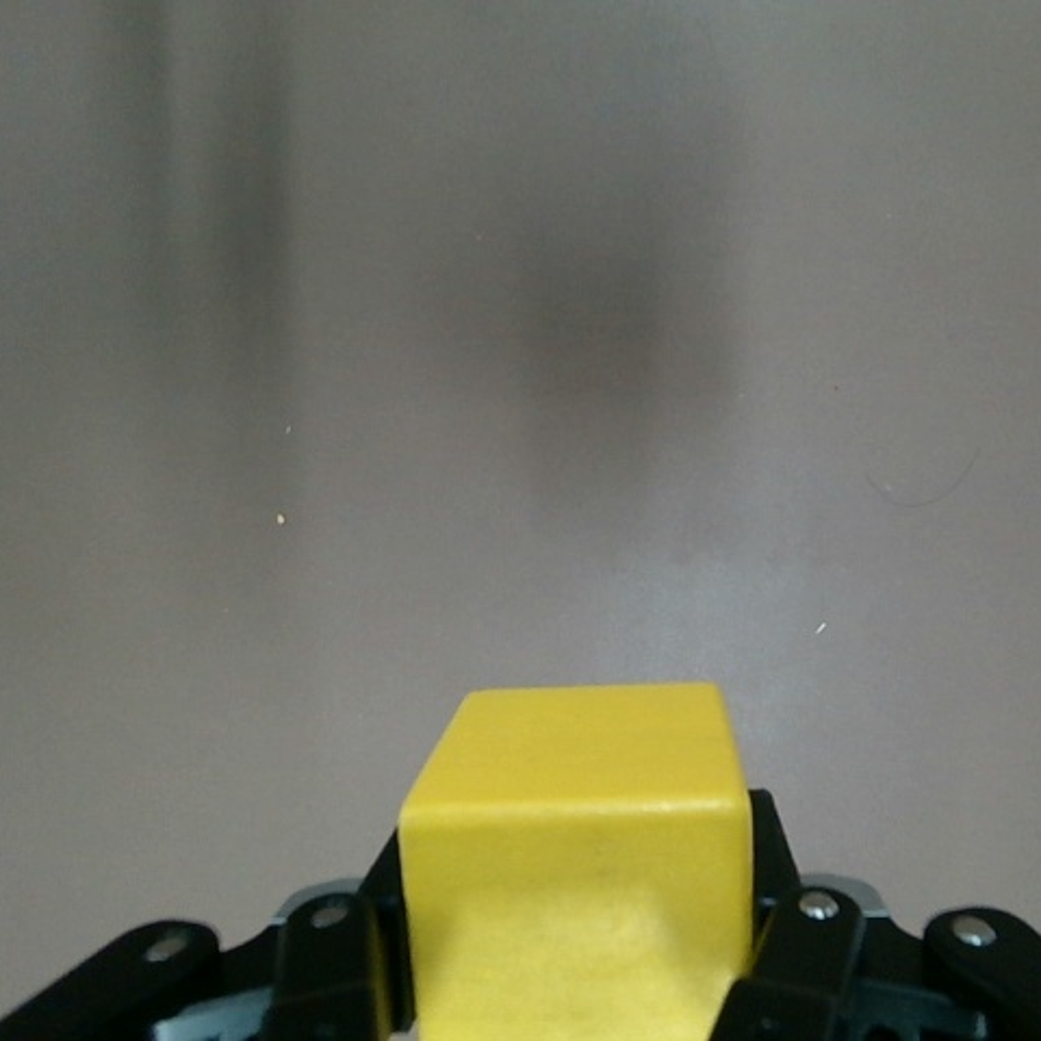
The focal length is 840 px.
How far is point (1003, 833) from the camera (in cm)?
42.9
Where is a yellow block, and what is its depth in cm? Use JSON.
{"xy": [573, 823], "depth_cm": 12.8}
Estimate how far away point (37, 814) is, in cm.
43.2
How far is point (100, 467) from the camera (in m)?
0.409
